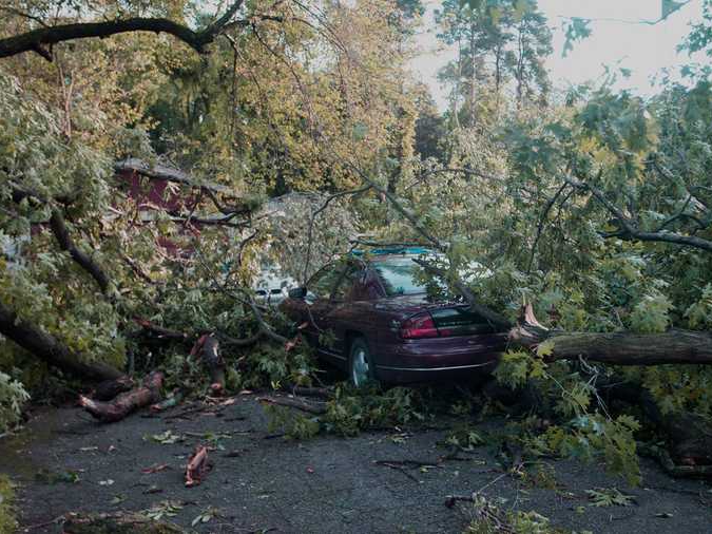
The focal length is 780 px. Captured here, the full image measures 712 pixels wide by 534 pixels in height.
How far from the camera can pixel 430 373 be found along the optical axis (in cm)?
717

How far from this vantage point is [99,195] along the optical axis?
25.8 feet

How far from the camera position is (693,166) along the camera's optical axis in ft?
23.3

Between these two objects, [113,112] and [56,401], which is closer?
[56,401]

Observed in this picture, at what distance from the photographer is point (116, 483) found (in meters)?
5.81

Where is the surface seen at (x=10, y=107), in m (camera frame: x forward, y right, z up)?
(7.11, -3.09, 1.43)

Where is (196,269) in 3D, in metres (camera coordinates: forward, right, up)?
(9.61, -1.94, -0.03)

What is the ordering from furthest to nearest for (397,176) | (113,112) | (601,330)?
1. (113,112)
2. (397,176)
3. (601,330)

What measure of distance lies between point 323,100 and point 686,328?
24.0ft

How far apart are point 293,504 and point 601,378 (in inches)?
104

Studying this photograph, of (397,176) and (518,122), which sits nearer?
(518,122)

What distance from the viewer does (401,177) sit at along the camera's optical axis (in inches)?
324

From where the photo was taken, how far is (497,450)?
6092mm

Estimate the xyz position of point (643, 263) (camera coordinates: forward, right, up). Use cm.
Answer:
(579, 217, 3)

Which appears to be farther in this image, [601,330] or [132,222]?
[132,222]

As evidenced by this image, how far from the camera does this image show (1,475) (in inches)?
230

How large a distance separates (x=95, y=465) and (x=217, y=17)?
6840 mm

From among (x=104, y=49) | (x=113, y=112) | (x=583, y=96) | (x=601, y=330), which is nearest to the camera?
(x=583, y=96)

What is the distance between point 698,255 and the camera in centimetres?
626

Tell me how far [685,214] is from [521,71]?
4257cm

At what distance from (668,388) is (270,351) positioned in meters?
4.81

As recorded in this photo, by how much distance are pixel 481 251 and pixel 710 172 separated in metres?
2.27

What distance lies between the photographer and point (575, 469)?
570 centimetres
